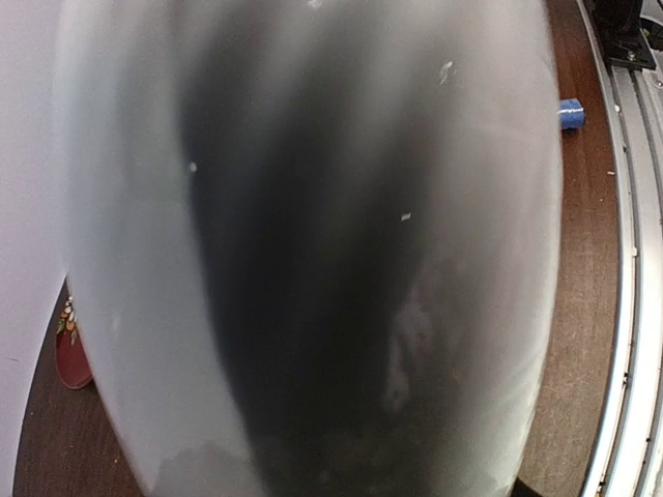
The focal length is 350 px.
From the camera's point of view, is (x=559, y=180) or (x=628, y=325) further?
(x=559, y=180)

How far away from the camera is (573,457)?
0.17 metres

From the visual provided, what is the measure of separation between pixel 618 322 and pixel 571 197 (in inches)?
4.30

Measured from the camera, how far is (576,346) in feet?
0.66

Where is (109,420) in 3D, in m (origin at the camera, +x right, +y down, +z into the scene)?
(-0.266, 0.187, 0.312)

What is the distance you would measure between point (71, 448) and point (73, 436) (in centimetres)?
1.8

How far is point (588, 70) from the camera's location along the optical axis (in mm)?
282

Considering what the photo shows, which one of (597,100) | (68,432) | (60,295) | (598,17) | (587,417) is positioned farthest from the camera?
(60,295)

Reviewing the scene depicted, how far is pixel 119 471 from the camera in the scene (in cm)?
28.2

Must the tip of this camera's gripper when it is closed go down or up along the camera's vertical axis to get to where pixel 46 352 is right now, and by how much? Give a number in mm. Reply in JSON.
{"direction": "down", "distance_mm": 98}

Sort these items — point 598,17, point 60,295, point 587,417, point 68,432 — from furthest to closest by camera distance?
point 60,295, point 68,432, point 598,17, point 587,417

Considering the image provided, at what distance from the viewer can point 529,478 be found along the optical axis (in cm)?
17.7

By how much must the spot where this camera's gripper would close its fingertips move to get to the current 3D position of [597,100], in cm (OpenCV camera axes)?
(26.3, -21.5, 17.2)

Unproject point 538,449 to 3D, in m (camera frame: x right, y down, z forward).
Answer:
(0.133, 0.128, 0.184)

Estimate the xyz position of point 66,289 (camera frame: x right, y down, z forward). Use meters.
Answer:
(-0.443, 0.049, 0.444)

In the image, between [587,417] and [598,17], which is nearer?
[587,417]

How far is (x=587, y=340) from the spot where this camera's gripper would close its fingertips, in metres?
0.20

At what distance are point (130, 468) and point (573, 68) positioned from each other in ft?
2.14

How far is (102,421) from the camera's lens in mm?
316

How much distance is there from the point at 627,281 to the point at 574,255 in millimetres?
49

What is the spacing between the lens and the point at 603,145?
24.7 centimetres

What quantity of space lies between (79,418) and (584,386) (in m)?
0.54

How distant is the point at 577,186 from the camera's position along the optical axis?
0.800ft

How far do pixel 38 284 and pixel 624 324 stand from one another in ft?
2.48

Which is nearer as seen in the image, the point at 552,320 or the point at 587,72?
the point at 552,320

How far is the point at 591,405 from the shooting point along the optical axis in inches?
7.15

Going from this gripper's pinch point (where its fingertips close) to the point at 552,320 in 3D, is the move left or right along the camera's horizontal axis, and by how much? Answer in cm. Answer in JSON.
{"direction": "right", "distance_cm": 15.0}
